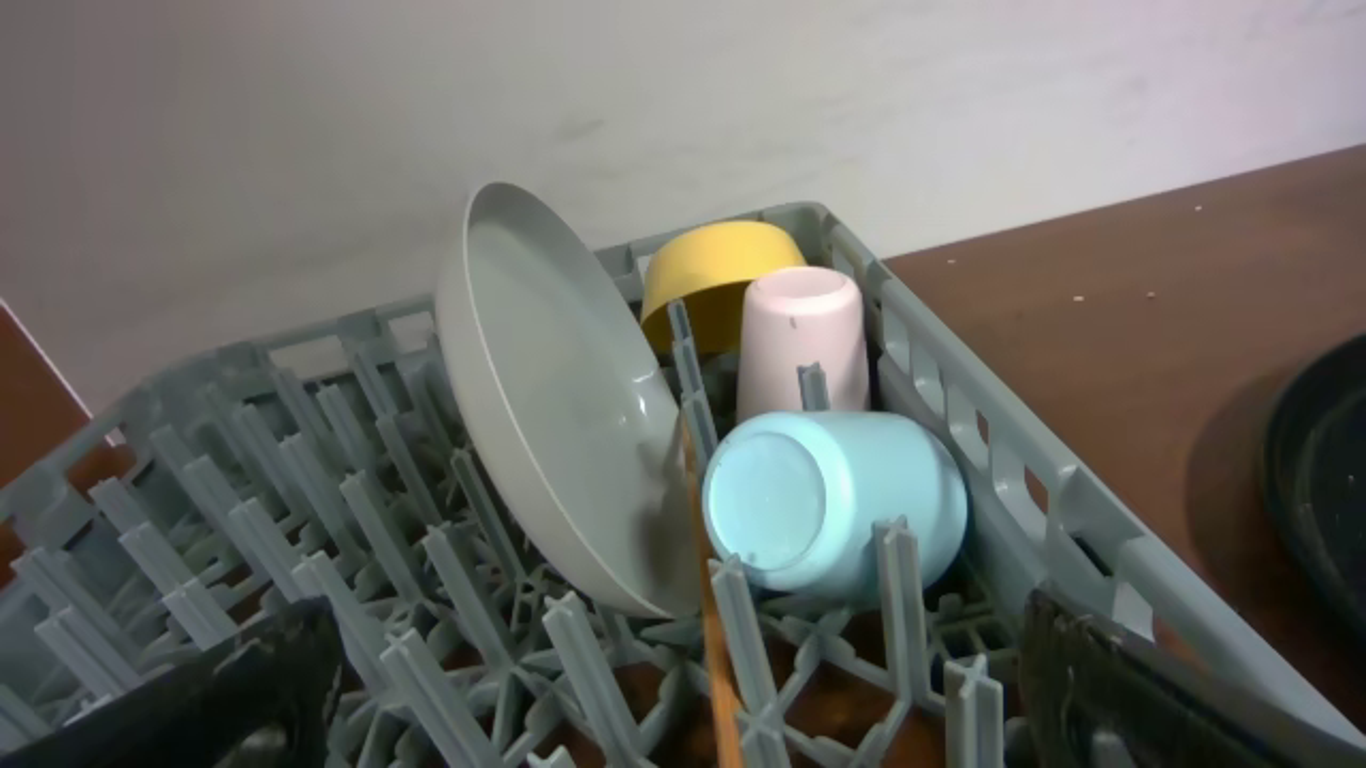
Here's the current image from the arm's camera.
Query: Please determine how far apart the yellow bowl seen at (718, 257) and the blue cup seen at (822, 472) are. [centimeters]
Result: Approximately 21.1 cm
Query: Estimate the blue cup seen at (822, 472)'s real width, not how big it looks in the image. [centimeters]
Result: Approximately 6.0 cm
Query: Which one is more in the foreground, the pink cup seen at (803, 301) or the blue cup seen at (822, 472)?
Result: The blue cup
